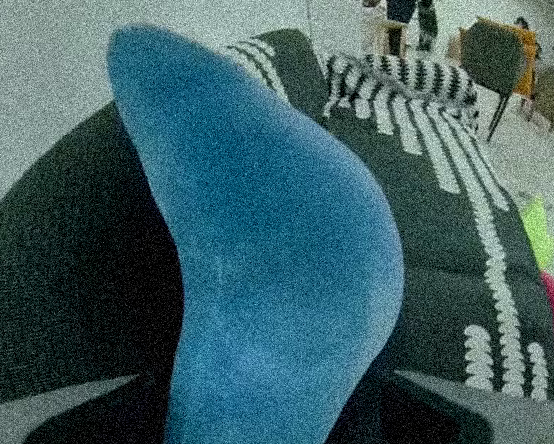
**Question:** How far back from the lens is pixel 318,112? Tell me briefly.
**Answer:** Pixel 318,112 sits 24.9 in from the camera.

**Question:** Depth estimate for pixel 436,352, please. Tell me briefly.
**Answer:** By my estimate, pixel 436,352 is 8.5 in from the camera.

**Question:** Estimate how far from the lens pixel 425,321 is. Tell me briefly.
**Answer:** From the lens, pixel 425,321 is about 9.8 in away.

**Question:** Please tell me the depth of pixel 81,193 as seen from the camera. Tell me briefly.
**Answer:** In camera coordinates, pixel 81,193 has a depth of 4.4 in.

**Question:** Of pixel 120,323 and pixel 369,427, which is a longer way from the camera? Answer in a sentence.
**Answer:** Between pixel 120,323 and pixel 369,427, the object deeper in the scene is pixel 369,427.

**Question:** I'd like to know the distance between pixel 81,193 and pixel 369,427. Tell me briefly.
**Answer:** Pixel 81,193 and pixel 369,427 sit about 13.9 in from each other.

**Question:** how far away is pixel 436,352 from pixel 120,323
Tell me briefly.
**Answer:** Straight-line distance, pixel 120,323 to pixel 436,352: 13.7 in.

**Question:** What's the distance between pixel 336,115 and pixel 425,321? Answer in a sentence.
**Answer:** A string stretched from pixel 336,115 to pixel 425,321 would measure 26.3 in.

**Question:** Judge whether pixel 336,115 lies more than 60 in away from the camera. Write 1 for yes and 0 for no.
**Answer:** 0

